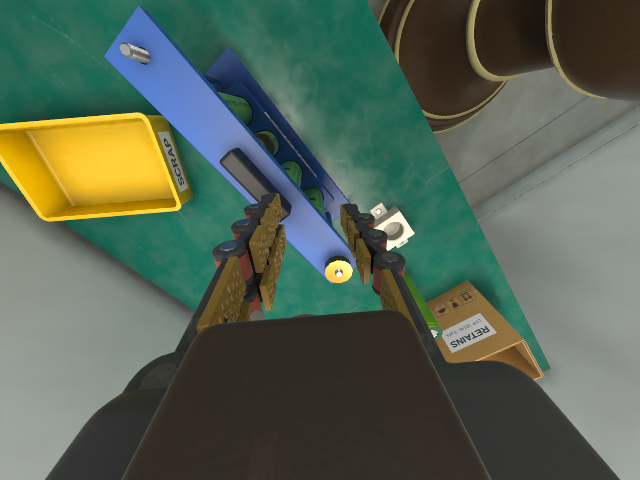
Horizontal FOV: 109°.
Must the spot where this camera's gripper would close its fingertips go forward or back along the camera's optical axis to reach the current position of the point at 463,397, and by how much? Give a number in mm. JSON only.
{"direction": "back", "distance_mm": 127}

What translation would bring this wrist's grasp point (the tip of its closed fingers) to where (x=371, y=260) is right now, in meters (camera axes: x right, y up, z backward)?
(0.034, -0.020, 0.043)

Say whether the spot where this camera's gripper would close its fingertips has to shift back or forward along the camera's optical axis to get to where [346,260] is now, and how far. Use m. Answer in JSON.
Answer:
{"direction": "forward", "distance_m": 0.075}

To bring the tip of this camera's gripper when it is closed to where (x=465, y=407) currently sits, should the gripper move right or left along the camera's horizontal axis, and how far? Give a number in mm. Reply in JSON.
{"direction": "right", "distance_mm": 31}

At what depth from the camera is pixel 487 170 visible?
1179 millimetres

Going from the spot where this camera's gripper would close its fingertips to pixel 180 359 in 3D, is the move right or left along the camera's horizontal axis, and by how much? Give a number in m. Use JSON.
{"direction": "left", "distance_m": 0.028}

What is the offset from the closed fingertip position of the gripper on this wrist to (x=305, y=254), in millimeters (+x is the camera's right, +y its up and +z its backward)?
(-10, -25, -82)

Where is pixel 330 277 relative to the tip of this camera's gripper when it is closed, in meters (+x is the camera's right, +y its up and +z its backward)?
(0.017, -0.049, -0.080)

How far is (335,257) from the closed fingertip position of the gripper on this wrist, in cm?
8.4

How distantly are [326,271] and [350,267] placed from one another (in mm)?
26

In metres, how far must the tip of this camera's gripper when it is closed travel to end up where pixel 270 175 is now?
0.075

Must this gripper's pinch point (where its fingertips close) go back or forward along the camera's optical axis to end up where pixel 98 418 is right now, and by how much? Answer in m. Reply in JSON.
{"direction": "back", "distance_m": 0.126}

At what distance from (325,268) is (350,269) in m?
0.027

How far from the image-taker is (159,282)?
0.456m

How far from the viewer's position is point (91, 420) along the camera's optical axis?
0.043m

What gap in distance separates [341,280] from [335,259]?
27mm

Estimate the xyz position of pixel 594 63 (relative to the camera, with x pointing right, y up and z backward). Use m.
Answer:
(0.353, 0.227, -0.296)

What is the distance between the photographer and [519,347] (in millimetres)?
414

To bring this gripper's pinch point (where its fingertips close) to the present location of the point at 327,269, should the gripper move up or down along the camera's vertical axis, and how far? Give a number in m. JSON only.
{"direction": "down", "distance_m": 0.040}

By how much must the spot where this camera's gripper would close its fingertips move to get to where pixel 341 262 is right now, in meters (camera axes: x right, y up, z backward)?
(0.028, -0.032, -0.071)
